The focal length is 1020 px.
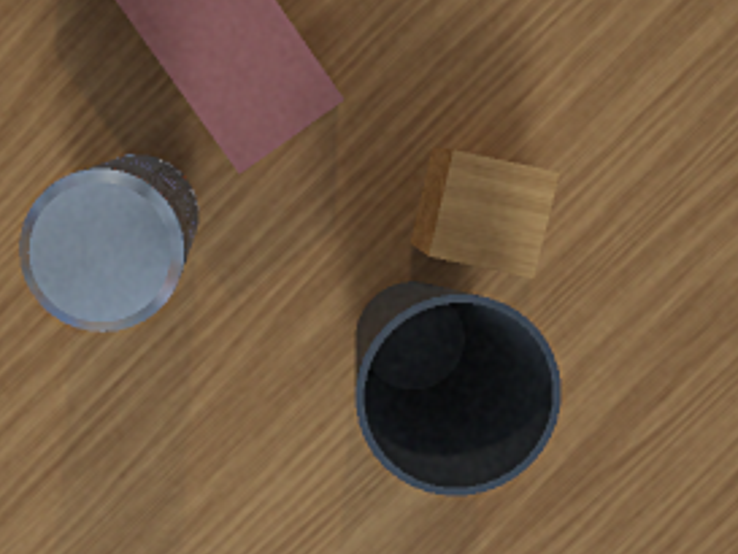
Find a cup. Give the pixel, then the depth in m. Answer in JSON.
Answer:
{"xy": [452, 387], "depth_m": 0.461}

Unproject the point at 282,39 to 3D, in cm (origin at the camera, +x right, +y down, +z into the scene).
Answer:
(-3.6, -9.9, 41.7)

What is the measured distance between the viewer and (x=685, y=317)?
0.487 metres

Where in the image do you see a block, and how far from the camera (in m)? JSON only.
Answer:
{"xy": [198, 4], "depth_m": 0.410}

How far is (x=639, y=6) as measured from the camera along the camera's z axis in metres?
0.462

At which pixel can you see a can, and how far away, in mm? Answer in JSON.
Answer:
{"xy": [109, 241], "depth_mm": 316}

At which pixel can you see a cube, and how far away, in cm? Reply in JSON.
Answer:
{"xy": [485, 212], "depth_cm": 42.2}

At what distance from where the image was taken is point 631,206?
476 mm

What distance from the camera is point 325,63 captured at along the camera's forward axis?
1.470 ft

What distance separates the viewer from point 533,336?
376 mm

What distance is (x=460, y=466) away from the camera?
39.8 centimetres

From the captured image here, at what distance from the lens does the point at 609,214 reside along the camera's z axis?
0.475 meters

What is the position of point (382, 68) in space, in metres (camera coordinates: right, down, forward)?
(0.006, -0.093, 0.452)

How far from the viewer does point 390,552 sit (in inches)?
19.17
